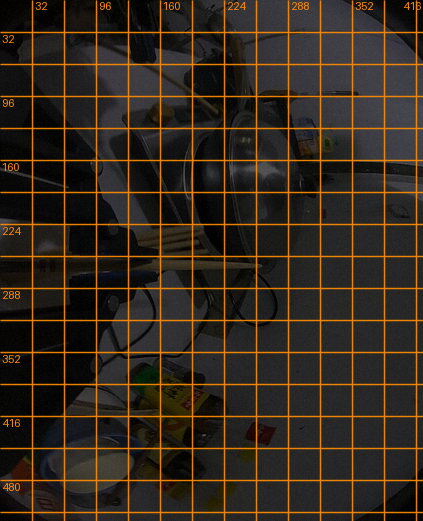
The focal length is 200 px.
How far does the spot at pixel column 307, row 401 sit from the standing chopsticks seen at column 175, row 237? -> 36.0 cm
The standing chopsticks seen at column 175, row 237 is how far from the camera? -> 16.6 cm
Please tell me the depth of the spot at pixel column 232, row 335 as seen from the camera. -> 44.8 cm
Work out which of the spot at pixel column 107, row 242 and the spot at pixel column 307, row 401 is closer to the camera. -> The spot at pixel column 107, row 242
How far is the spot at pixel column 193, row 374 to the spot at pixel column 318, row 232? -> 58.4 cm
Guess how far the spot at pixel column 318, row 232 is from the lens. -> 60.2 cm
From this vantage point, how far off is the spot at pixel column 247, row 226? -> 28.5 cm
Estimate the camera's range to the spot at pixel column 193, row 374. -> 31.8 cm
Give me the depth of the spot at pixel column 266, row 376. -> 33.9 cm
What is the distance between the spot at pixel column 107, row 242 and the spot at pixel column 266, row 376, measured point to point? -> 38.7 cm
